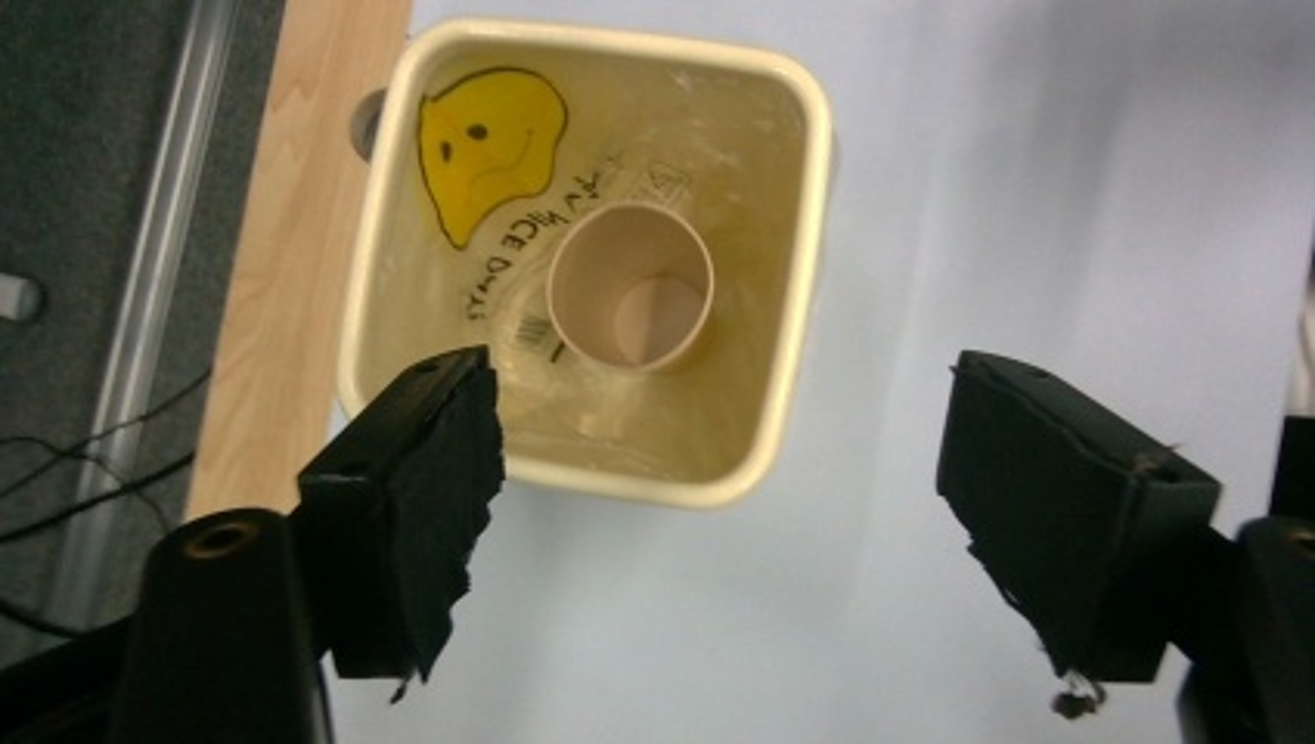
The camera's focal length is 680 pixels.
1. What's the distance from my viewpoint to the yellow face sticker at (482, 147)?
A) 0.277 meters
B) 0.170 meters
A
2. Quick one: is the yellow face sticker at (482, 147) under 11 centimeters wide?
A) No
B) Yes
B
